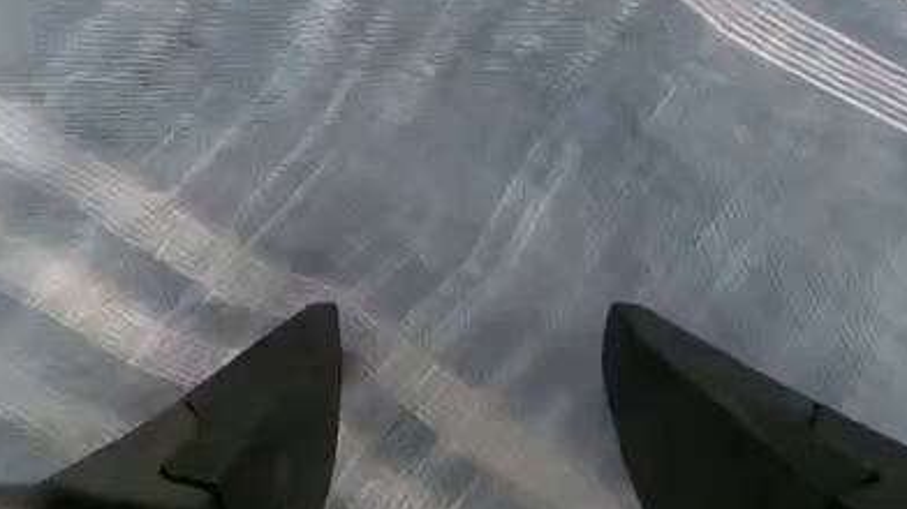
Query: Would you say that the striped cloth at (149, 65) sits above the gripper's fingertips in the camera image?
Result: Yes.
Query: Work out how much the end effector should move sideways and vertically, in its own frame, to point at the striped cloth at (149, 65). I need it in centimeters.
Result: The sideways and vertical offset from the gripper's axis to the striped cloth at (149, 65) is 5.1 centimetres to the left and 3.6 centimetres up.
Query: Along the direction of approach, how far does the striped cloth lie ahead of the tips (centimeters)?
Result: Along the tool axis, the striped cloth sits beyond the tool tip by 2.3 centimetres.
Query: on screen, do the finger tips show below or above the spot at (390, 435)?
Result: The finger tips appear above the spot at (390, 435) in the photo.
